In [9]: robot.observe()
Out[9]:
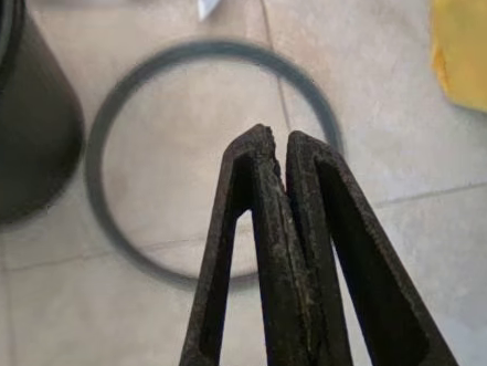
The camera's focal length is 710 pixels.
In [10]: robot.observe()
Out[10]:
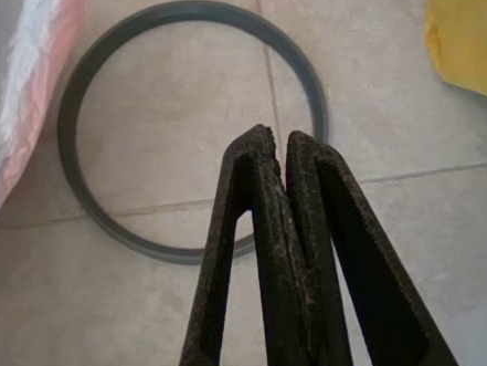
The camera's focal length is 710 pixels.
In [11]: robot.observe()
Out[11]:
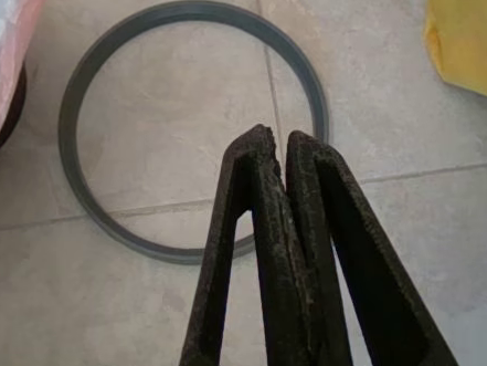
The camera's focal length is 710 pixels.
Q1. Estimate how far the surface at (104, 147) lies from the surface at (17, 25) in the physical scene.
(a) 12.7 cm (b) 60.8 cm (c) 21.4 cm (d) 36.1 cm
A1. c

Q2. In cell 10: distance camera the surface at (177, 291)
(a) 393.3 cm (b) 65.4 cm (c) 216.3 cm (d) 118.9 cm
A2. b

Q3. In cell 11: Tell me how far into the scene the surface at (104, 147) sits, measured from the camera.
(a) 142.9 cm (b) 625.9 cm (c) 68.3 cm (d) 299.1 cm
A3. c

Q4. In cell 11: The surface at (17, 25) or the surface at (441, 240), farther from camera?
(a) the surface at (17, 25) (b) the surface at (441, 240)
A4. b

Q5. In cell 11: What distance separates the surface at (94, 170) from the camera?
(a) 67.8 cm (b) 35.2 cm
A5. a

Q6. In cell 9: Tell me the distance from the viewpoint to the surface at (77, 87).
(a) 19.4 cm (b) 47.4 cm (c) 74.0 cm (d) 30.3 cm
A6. c

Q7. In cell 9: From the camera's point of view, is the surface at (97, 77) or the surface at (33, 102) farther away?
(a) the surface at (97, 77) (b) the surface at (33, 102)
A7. a

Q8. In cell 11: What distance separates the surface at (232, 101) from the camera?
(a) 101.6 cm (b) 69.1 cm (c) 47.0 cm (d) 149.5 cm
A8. b

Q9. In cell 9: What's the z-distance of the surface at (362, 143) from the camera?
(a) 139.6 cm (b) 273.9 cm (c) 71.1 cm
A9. c

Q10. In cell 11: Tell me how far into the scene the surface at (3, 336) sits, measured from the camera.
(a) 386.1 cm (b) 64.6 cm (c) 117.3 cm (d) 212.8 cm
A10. b

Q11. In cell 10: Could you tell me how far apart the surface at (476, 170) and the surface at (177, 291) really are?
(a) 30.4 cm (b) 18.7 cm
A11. a

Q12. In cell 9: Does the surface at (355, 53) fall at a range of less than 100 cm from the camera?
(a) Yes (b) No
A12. a

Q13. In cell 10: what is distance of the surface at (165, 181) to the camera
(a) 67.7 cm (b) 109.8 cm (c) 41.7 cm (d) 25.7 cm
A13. a

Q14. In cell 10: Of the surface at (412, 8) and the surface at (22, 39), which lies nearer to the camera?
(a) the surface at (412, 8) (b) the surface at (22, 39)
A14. b

